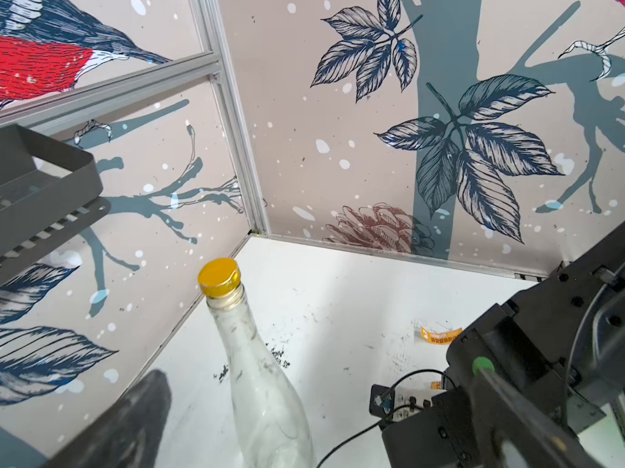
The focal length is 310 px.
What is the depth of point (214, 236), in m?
0.742
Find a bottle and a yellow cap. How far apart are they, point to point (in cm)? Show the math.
Bottle: pixel (273, 433), depth ≈ 30.2 cm
Yellow cap: pixel (218, 275), depth ≈ 22.0 cm
Offset across the image ≈ 16.6 cm
Depth offset = 30.2 - 22.0 = 8.2 cm
Straight-line distance = sqrt(offset across the image^2 + depth offset^2) = sqrt(16.6^2 + 8.2^2) = 18.5 cm
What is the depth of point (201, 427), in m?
0.459
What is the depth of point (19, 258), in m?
0.277
